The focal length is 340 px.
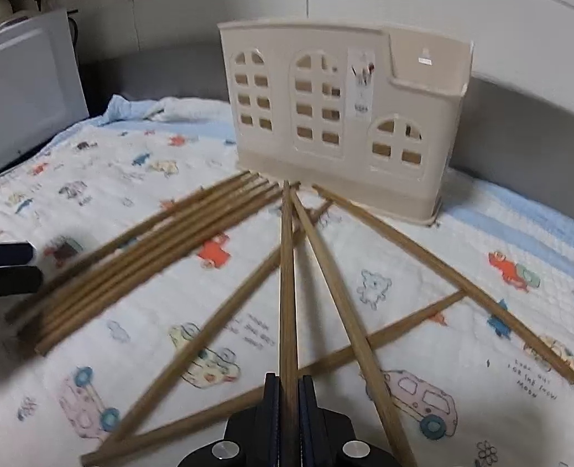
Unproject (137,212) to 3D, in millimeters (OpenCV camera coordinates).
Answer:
(-128, -22, 275)

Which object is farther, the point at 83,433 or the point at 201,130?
the point at 201,130

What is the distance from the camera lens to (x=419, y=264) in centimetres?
21.6

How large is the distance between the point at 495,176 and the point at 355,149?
0.161m

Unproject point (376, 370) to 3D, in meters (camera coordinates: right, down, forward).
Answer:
(0.042, 0.062, 0.144)

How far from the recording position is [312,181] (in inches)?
11.11

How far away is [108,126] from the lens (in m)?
0.501

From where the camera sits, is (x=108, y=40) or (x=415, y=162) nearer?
(x=415, y=162)

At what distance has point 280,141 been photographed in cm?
27.9

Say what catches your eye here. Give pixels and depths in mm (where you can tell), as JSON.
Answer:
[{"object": "holder", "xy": [340, 112], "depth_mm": 233}, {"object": "white appliance", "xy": [9, 106]}]

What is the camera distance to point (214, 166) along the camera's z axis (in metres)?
0.335

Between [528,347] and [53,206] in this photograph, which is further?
[53,206]

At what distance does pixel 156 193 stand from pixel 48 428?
0.725ft

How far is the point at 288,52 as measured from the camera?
225mm

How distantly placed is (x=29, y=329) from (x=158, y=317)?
0.102m

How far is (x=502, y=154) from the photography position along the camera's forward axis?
276 millimetres

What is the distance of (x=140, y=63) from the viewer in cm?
47.8

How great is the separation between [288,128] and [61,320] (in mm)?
219
